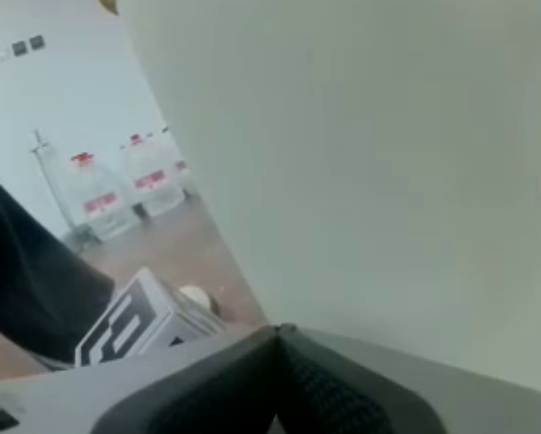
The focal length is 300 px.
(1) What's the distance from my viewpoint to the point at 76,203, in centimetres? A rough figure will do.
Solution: The point at 76,203 lies at roughly 180 cm from the camera.
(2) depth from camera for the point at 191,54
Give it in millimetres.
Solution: The point at 191,54 is at a depth of 123 mm.
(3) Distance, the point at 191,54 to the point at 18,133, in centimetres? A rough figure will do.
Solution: The Euclidean distance from the point at 191,54 to the point at 18,133 measures 229 cm.
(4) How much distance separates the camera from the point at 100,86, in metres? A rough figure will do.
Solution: The point at 100,86 sits 1.84 m from the camera.
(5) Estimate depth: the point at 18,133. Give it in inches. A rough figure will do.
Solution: The point at 18,133 has a depth from the camera of 64 in.
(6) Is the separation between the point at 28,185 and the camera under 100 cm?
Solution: no
